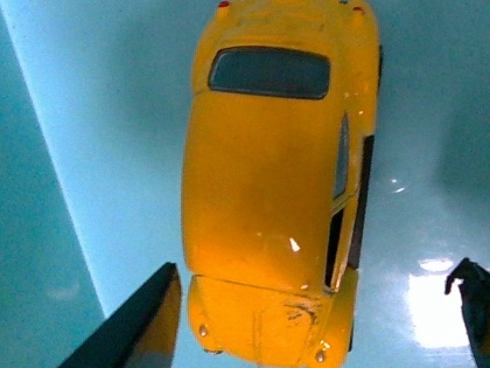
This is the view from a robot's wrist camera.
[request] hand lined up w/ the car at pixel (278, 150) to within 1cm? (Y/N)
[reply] N.
